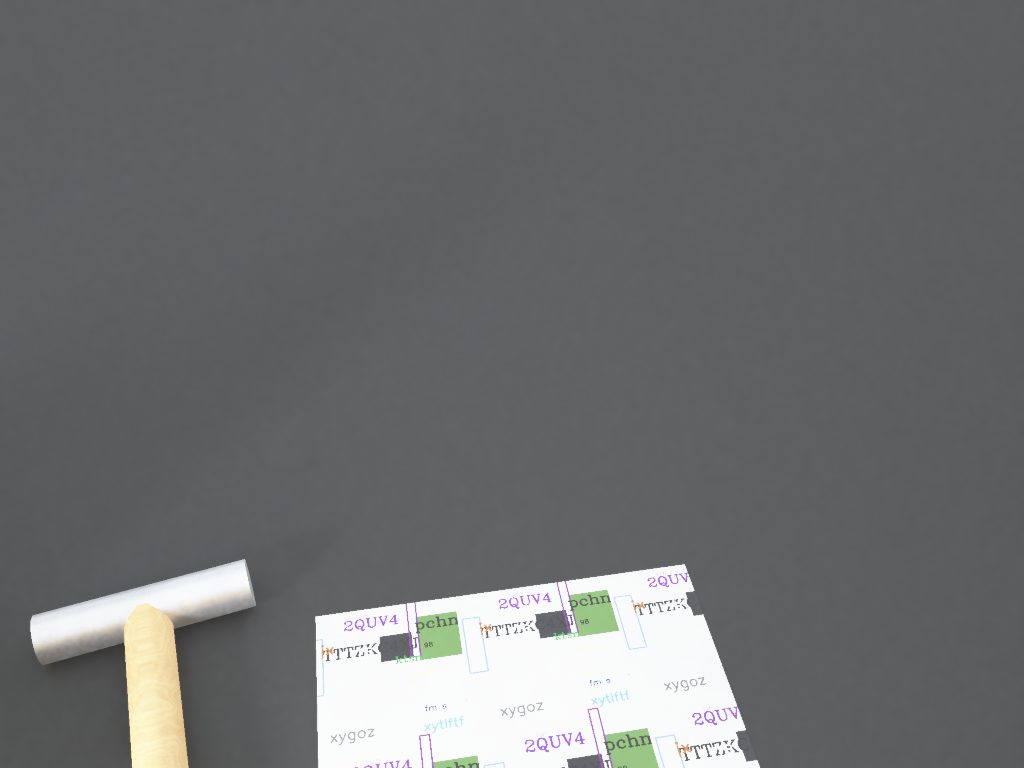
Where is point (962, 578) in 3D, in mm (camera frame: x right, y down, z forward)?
(255, 110, 558)

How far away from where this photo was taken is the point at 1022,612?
540mm

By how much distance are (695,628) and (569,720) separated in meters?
0.089

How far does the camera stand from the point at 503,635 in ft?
1.748

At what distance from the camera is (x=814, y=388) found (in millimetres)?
679

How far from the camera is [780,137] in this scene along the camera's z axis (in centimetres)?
95.0

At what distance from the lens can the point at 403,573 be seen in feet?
1.853

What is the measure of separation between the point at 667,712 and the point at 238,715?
21.7 centimetres

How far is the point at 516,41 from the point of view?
1129 millimetres

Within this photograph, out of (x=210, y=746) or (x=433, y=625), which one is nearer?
(x=210, y=746)

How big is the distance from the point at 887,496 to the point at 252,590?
1.251 feet

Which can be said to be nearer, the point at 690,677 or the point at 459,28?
the point at 690,677

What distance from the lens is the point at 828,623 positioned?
0.536m

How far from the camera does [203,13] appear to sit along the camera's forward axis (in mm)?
1203

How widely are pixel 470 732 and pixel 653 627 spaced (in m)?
0.115

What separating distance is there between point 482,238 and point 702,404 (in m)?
0.257

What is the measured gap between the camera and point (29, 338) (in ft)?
2.397

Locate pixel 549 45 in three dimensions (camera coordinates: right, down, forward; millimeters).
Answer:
(43, -384, 1119)

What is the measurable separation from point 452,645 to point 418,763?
0.068 meters

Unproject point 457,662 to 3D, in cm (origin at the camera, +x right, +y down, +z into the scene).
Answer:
(-2.9, 14.7, 52.0)

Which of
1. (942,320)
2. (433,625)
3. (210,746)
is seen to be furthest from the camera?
(942,320)

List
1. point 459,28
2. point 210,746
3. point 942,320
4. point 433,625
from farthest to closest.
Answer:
1. point 459,28
2. point 942,320
3. point 433,625
4. point 210,746

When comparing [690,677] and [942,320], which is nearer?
[690,677]
